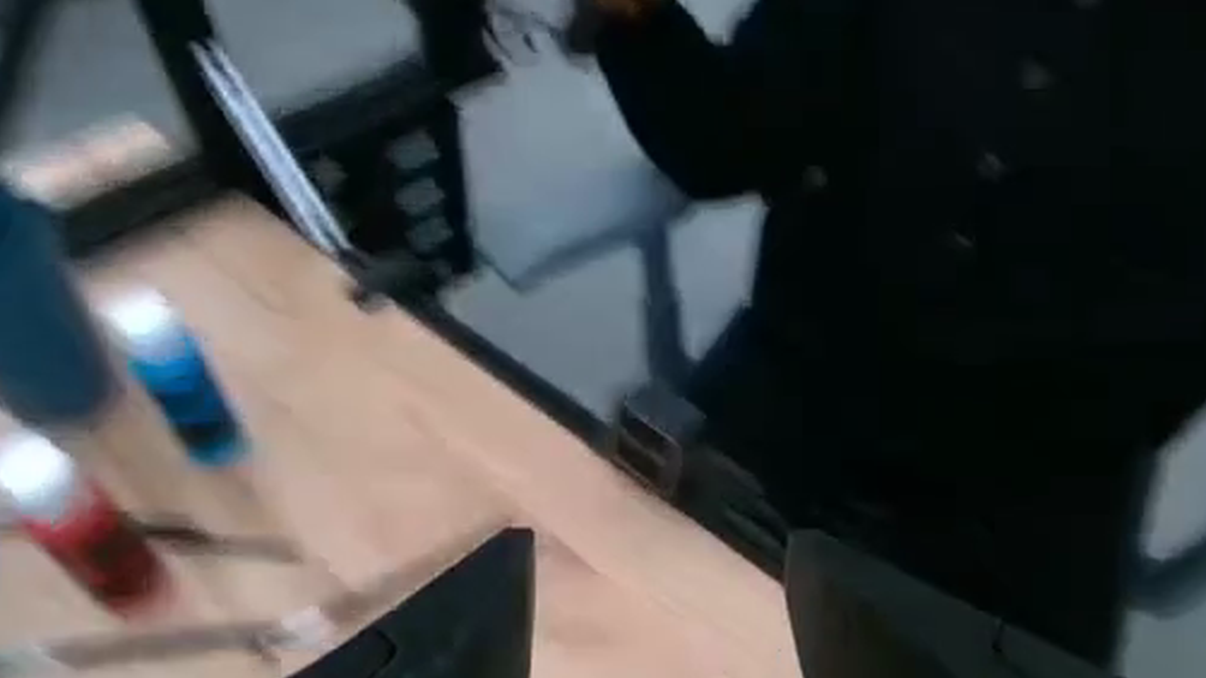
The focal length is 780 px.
Tell me how wide the small paint bottle at (159, 345) is. (in cm) Answer: approximately 3.2 cm
need distance the small paint bottle at (159, 345) to the white cap at (30, 472)
(in cm) Answer: approximately 9.1 cm
Say the depth of the white cap at (30, 472). (in cm) Answer: approximately 31.4 cm
Need to know how long the small paint bottle at (159, 345) is before moving on. (in cm) Answer: approximately 10.8 cm
camera to the small paint bottle at (159, 345) distance pls
(in cm) Answer: approximately 38.1 cm
